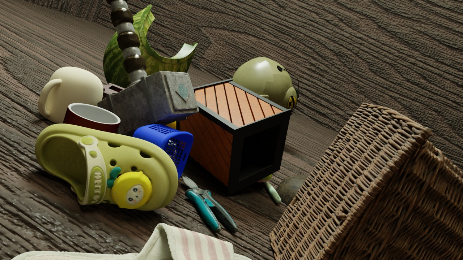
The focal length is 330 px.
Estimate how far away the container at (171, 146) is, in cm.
52.5
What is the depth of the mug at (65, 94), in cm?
61.9
